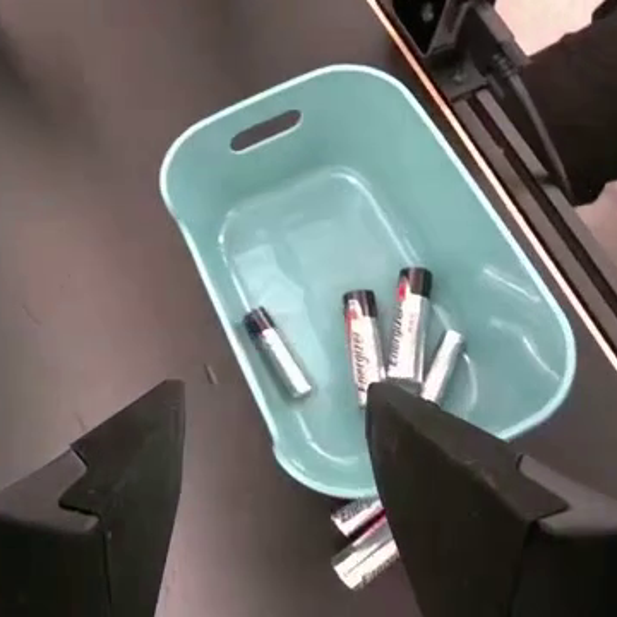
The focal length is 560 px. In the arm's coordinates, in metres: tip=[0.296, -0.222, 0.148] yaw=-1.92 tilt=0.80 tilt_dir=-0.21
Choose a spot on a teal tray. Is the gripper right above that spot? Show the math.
Teal tray: pixel (496, 257)
Where the gripper would land: (294, 479)
Gap right in the picture ~ 0.077 m
Gap up in the picture ~ 0.076 m
Picture right, in the arm's axes = (cos(yaw), sin(yaw)) = (cos(-1.92), sin(-1.92)) = (-0.342, -0.940)
Picture up, in the arm's axes = (-sin(yaw), cos(yaw)) = (0.940, -0.342)
Move = gap right * picture right + gap up * picture up = 0.077 * (-0.342, -0.940) + 0.076 * (0.940, -0.342) = (0.045, -0.098) m
Goal = tip + move = (0.296, -0.222) + (0.045, -0.098) = (0.341, -0.320) m
Distance to move = sqrt(0.045**2 + (-0.098)**2) = 0.108 m
Lined up (within 0.02 m)? 0.108 >= 0.02, so no
